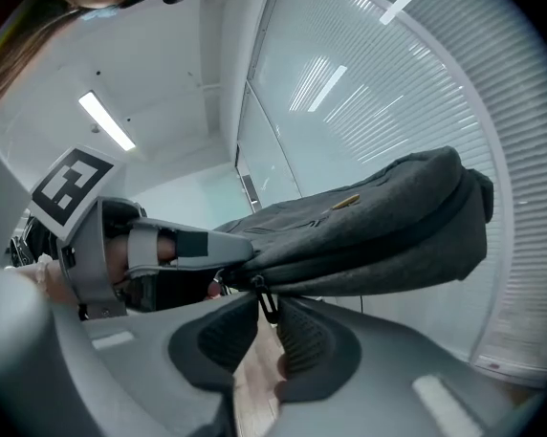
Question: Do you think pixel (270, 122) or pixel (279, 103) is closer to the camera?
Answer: pixel (279, 103)

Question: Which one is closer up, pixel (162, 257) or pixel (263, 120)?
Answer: pixel (162, 257)

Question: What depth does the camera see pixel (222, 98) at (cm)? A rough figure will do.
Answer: about 214 cm

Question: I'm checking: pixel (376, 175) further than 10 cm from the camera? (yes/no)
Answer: yes

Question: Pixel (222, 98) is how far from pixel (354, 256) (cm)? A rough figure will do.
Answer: about 319 cm

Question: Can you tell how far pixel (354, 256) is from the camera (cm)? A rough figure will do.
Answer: about 7 cm

